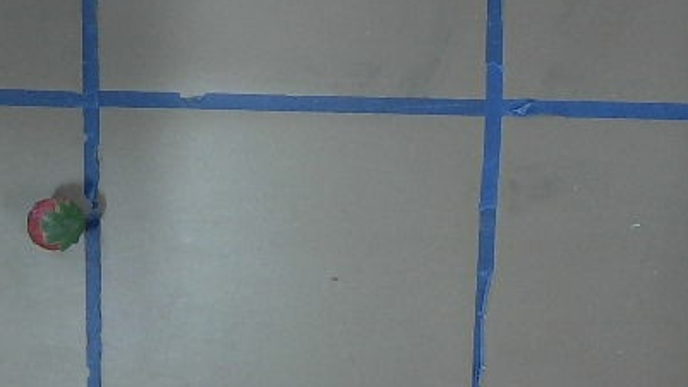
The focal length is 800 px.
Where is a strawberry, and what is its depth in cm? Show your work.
Location: (57, 220)
Edges: (28, 225), (84, 225)
Size in the image = 84 - 28 = 56 px
Real size ≈ 3.1 cm
Distance from the camera = focal length * real size / size in the image = 800 * 3.1 / 56 = 44.3 cm
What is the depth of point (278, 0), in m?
0.472
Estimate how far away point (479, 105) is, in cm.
47.5
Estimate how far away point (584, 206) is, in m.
0.479
